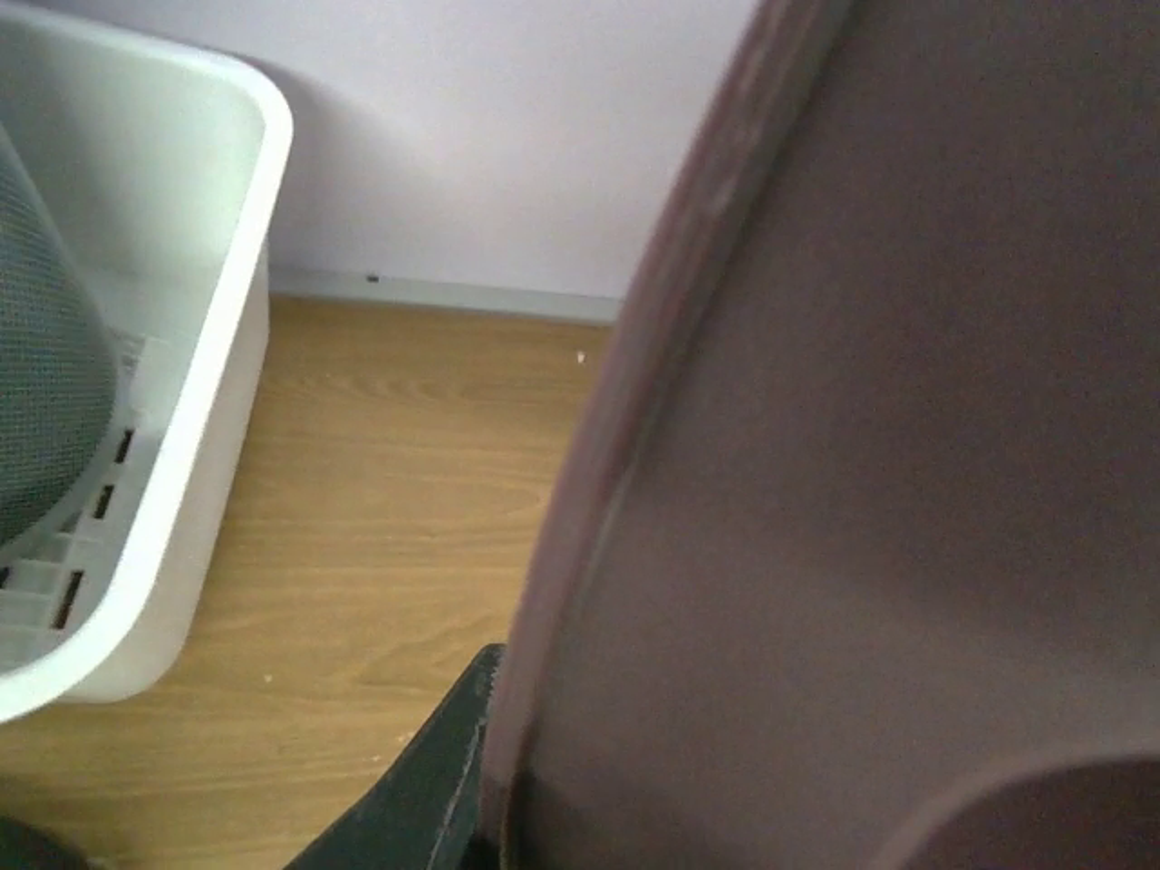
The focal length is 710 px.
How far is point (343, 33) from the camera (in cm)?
33.8
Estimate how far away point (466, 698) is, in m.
0.078
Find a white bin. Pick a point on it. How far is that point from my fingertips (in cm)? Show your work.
Where the fingertips would meet: at (586, 681), depth ≈ 9.6 cm
White bin: at (151, 140), depth ≈ 31.2 cm
Ahead = object depth − fingertip depth = 31.2 − 9.6 = 21.6 cm
Right of the fingertips ≈ -19.3 cm
Down from the fingertips ≈ -16.5 cm
Straight-line distance = √(ahead² + right² + down²) = √(21.6² + (-19.3)² + (-16.5)²) = 33.3 cm
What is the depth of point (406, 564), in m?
0.400
